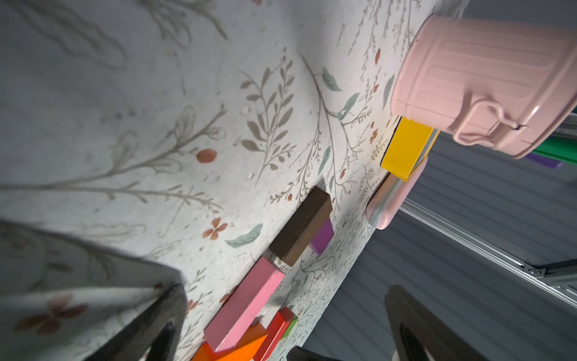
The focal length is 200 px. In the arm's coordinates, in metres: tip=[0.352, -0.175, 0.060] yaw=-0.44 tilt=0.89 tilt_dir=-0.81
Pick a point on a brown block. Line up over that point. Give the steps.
Brown block: pixel (299, 231)
Spot straight below the gripper: (232, 241)
Error right in the picture ≈ 0.045 m
Error up in the picture ≈ -0.027 m, after correcting for the viewing angle (in raw pixels, the point is above the landing spot)
Picture right, in the arm's axes = (cos(yaw), sin(yaw)) = (cos(-0.44), sin(-0.44)) = (0.905, -0.426)
Picture up, in the arm's axes = (-sin(yaw), cos(yaw)) = (0.426, 0.905)
Move = error right × picture right + error up × picture up = 0.045 × (0.905, -0.426) + (-0.027) × (0.426, 0.905) = (0.029, -0.044) m
New position = tip + move = (0.352, -0.175) + (0.029, -0.044) = (0.381, -0.219) m
Distance to move = √(0.029² + (-0.044)²) = 0.053 m
Lined up before moving (within 0.02 m)? 0.053 ≥ 0.02, so no
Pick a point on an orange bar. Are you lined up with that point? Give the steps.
Orange bar: pixel (251, 339)
Spot straight below the gripper: (232, 241)
Error right in the picture ≈ -0.017 m, after correcting for the viewing angle (in raw pixels, the point is right of the landing spot)
Error up in the picture ≈ -0.121 m
Picture right, in the arm's axes = (cos(yaw), sin(yaw)) = (cos(-0.44), sin(-0.44)) = (0.905, -0.426)
Picture up, in the arm's axes = (-sin(yaw), cos(yaw)) = (0.426, 0.905)
Move = error right × picture right + error up × picture up = -0.017 × (0.905, -0.426) + (-0.121) × (0.426, 0.905) = (-0.067, -0.102) m
New position = tip + move = (0.352, -0.175) + (-0.067, -0.102) = (0.285, -0.277) m
Distance to move = √((-0.067)² + (-0.102)²) = 0.122 m
Lined up (within 0.02 m)? 0.122 ≥ 0.02, so no
